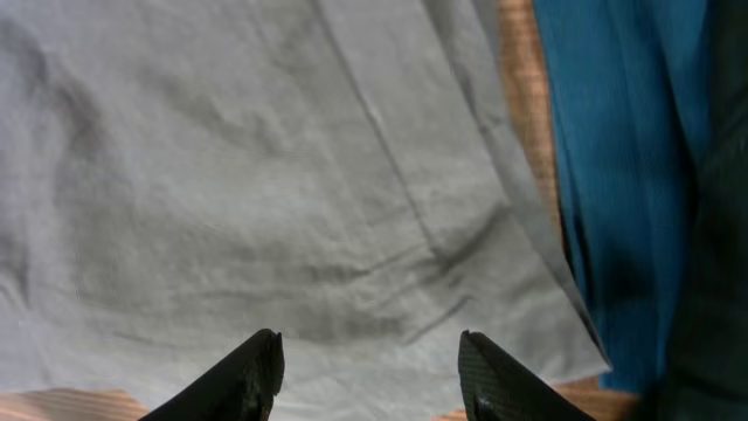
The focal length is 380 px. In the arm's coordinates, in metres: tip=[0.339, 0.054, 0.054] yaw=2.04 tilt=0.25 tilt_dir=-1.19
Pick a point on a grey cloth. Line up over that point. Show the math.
Grey cloth: at (265, 177)
Where the gripper would land: (411, 233)
Offset right in the image ≈ -0.064 m
Offset up in the image ≈ 0.018 m
Image right, in the arm's axes = (cos(yaw), sin(yaw)) = (cos(2.04), sin(2.04)) = (-0.452, 0.892)
Image up, in the arm's axes = (-sin(yaw), cos(yaw)) = (-0.892, -0.452)
Move = offset right × image right + offset up × image up = -0.064 × (-0.452, 0.892) + 0.018 × (-0.892, -0.452) = (0.013, -0.065) m
Goal = tip + move = (0.339, 0.054) + (0.013, -0.065) = (0.352, -0.011) m
Distance to move = √(0.013² + (-0.065)²) = 0.066 m
Lined up already (within 0.02 m)? 0.066 ≥ 0.02, so no
